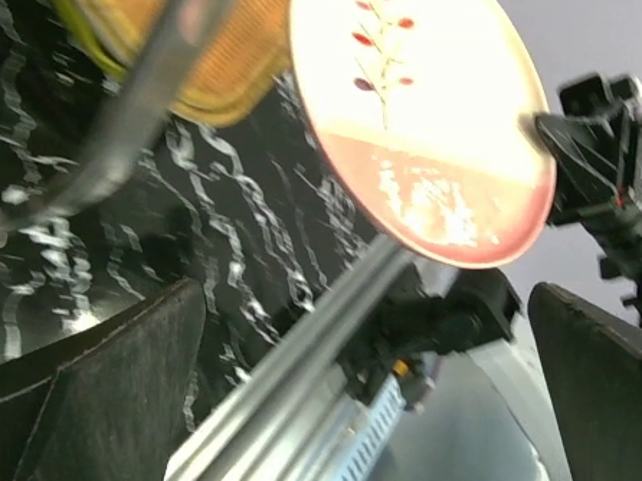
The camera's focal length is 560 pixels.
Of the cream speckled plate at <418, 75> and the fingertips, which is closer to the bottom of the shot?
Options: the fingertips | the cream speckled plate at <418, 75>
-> the fingertips
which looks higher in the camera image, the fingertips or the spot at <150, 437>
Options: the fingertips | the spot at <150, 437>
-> the fingertips
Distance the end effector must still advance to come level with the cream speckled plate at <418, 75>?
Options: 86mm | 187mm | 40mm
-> 187mm
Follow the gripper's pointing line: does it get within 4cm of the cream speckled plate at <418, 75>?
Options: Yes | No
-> No
